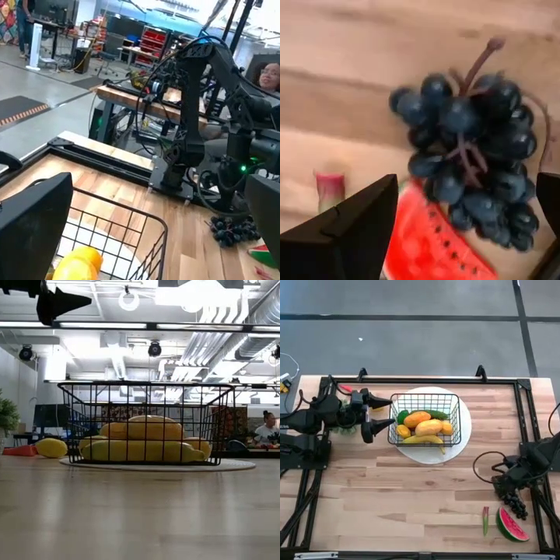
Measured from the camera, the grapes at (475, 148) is 5.5 inches away.
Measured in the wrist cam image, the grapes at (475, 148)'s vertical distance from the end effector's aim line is 0.1 inches up.
